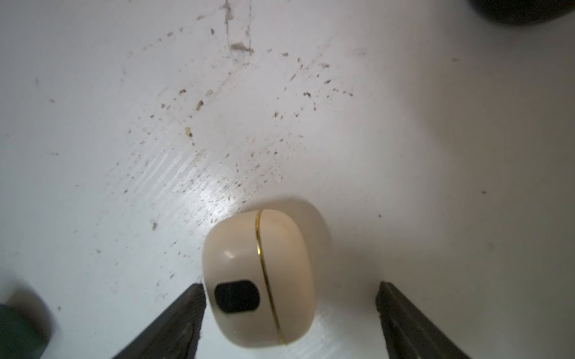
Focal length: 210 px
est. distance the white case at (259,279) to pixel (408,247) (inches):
2.7
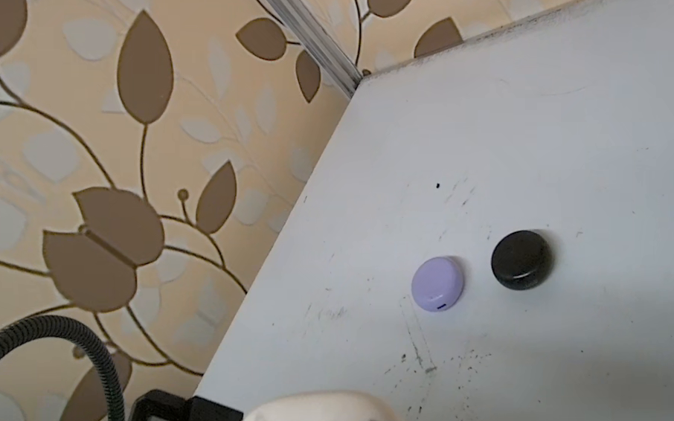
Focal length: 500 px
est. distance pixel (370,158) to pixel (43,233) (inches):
17.0
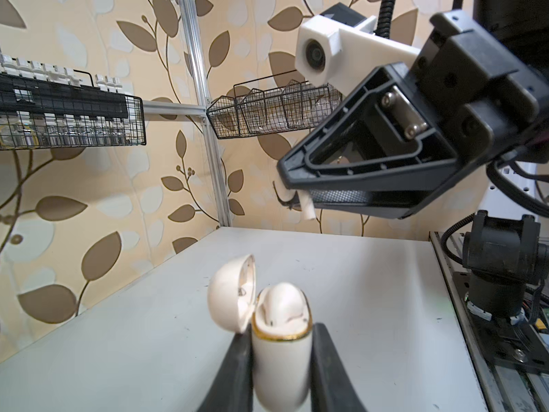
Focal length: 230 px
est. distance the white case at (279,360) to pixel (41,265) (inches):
24.6
